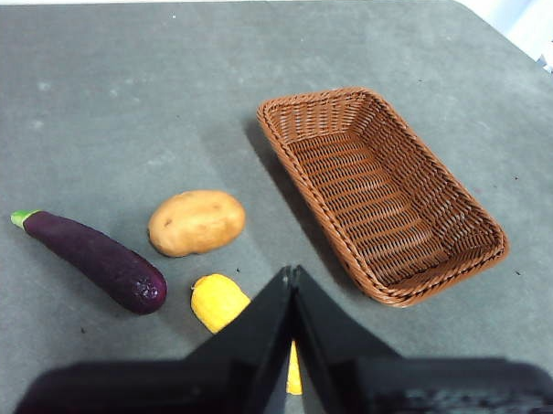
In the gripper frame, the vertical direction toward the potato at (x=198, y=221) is down.
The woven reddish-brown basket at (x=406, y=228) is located 15.8 in from the end effector's fingertips.
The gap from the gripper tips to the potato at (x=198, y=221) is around 10.9 in.
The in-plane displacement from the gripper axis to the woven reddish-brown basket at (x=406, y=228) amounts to 5.5 in to the right and 5.7 in down.
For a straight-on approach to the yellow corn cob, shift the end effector 2.5 in to the left and 5.6 in down.
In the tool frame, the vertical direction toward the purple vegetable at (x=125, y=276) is down.
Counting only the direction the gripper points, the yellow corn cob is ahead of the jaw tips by 7.6 in.
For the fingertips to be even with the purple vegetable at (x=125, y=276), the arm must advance 7.7 in.
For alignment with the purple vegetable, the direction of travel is left.
